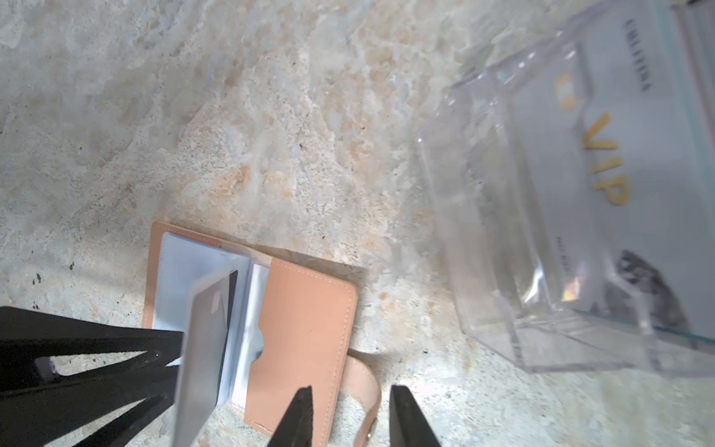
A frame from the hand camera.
Query: How far from the camera would you say the surface at x=36, y=165 is, in centimeters? Return JSON.
Result: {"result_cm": 26.0}
Query: From where the camera stands, is the surface at x=86, y=255 or the surface at x=410, y=203 closer? Return JSON.
Result: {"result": "surface at x=410, y=203"}
Query: Which one is deeper in the image, the surface at x=511, y=184 or the surface at x=290, y=23? Return JSON.
Result: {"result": "surface at x=290, y=23"}
Query: What's the straight distance from the surface at x=511, y=184 over to the surface at x=290, y=23, in centimeters? Return JSON.
Result: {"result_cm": 15.9}
Query: Please estimate how far the surface at x=319, y=210 lies from the surface at x=412, y=242. I need it in centimeters. Return JSON.
Result: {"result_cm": 6.0}
Query: How far away from the viewer does the surface at x=319, y=210 sit, in centimeters? Return JSON.
Result: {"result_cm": 18.2}
Query: So how far is the surface at x=410, y=203 from the surface at x=86, y=255, in centimeters? Return JSON.
Result: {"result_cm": 27.4}
Query: Give me the range from the camera to the surface at x=412, y=242. I need it in centimeters. Return JSON.
Result: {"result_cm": 16.5}
